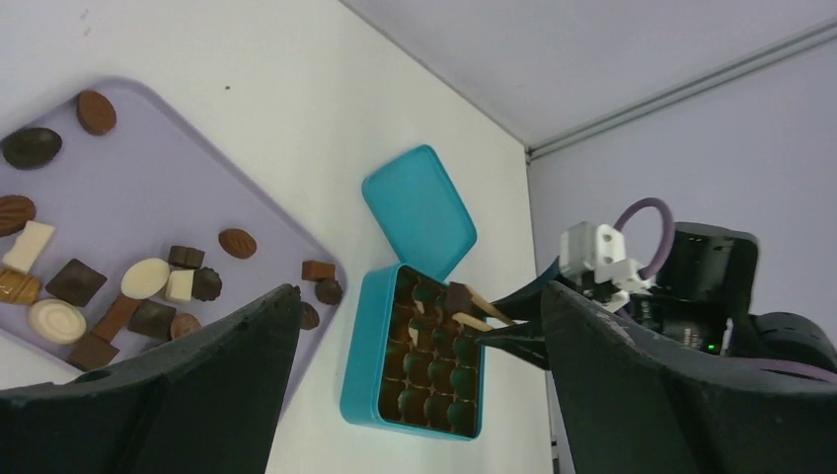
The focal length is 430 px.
- How far should you strafe to line up with the lavender tray at (x=128, y=158) (metres)?
- left by 0.254 m
- How far should you strafe to line up with the dark square chocolate at (x=456, y=296) (metres)?
- right by 0.032 m
- how far ahead along the gripper direction is the lavender tray at (x=128, y=158)
Answer in metres.
- about 0.208 m
- Looking down the gripper's axis, how far ahead of the tips is the dark square chocolate at (x=456, y=296) (metres)?
- about 0.129 m
